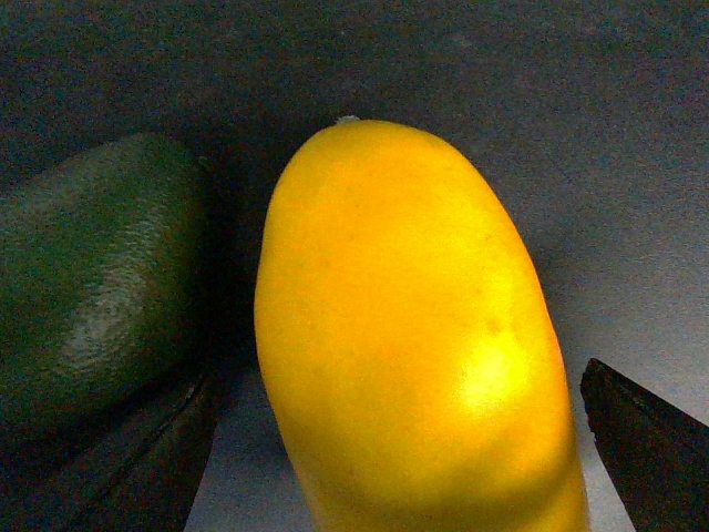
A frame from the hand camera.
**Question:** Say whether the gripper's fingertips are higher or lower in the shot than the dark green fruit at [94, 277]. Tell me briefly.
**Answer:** The gripper's fingertips are lower in the shot.

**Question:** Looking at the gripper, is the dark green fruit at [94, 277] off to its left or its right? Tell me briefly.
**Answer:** Left, no doubt.

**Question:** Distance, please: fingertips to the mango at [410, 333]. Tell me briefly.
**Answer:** Around 1.4 inches, I'd say.

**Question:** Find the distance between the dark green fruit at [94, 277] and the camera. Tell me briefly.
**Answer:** Depth: 3.4 inches.

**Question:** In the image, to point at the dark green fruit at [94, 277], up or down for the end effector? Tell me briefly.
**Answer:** Nudge it up.

